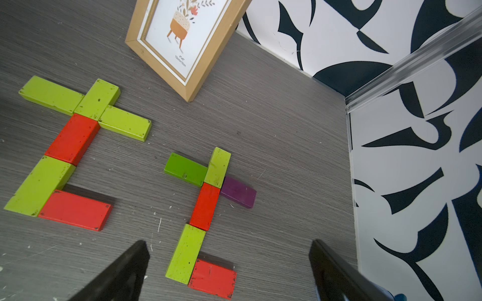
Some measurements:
<question>Q: in the gripper's frame, how should the end effector translate to align with the lime green rectangular block near <184, 256>? (Unit: m) Leave out the unit. Count right and down as positive.</question>
<answer>-0.062, 0.121</answer>
<question>What's the left-right separation from the fingertips to the red block near <67, 208>? (Unit: m) Leave out the unit. Use signs: + is right.</question>
<answer>-0.189</answer>
<question>Tell me how much farther the gripper must advance to line up with the lime green rectangular block near <184, 256>. (Unit: m) Leave out the unit.</question>
<answer>0.075</answer>
<question>How far is it, along the gripper's heading, from the fingertips to the red block near <67, 208>? (Unit: m) Leave out the unit.</question>
<answer>0.080</answer>
